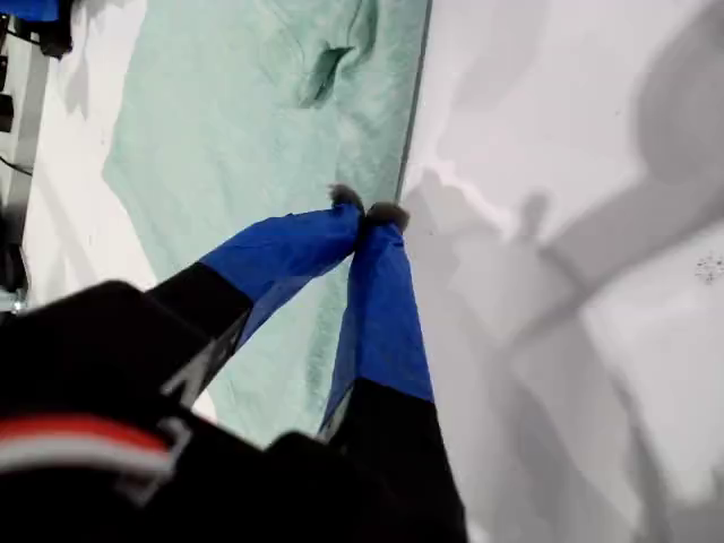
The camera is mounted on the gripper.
What's nearer the camera in this picture, the surface at (611,148) or the surface at (406,125)?
the surface at (611,148)
How distant is the surface at (611,148) from the surface at (554,446)?
0.100 m
For the surface at (42,125) and the surface at (715,115), whose distance to the camera is larger?
the surface at (42,125)
the depth at the surface at (26,302)?
0.731 m
Give the depth of the surface at (554,446) relative to the camera.
0.189 m
please estimate depth for the surface at (84,62)
0.528 m
